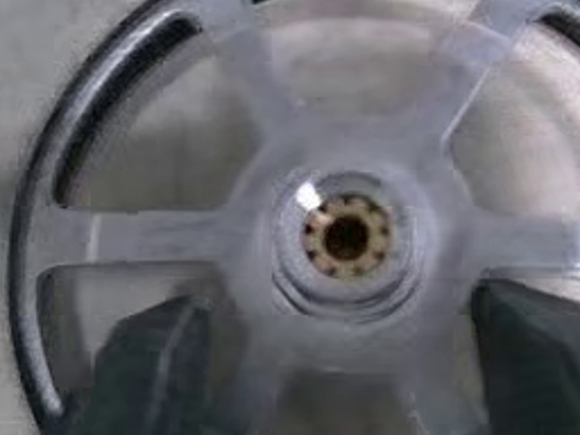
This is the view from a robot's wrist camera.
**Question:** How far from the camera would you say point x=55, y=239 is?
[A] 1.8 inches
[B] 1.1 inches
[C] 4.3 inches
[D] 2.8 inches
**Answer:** [C] 4.3 inches

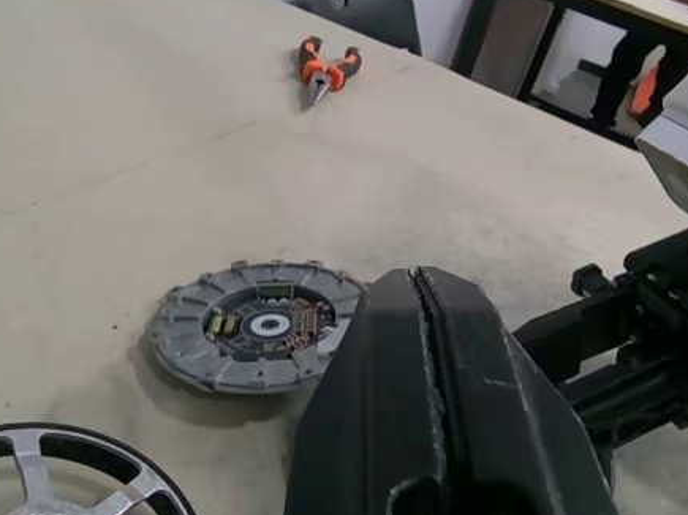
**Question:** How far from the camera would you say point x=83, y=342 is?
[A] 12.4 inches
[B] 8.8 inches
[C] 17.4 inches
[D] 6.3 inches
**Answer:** [B] 8.8 inches

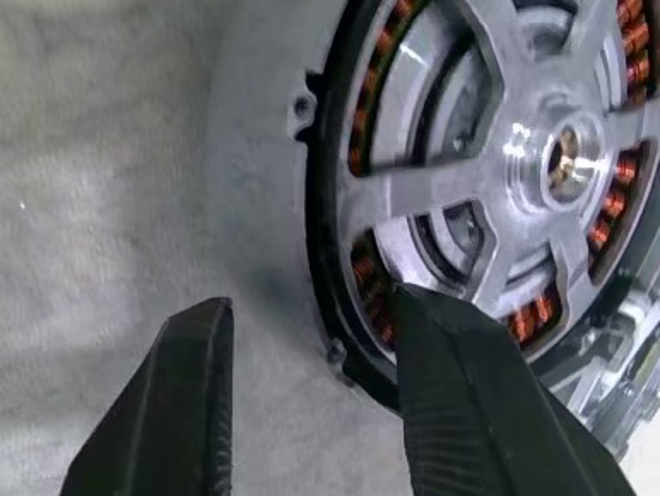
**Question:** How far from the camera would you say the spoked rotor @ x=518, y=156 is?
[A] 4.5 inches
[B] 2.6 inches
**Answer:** [A] 4.5 inches

